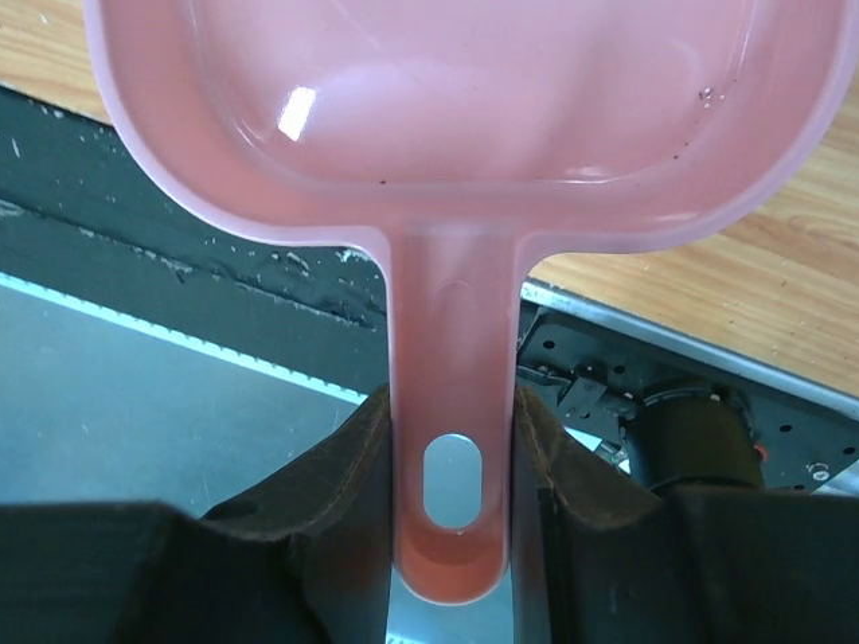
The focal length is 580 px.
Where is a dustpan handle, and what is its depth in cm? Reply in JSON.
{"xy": [455, 274], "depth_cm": 11.5}
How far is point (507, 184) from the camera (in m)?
0.130
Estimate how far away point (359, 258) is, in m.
0.293
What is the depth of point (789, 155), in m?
0.101
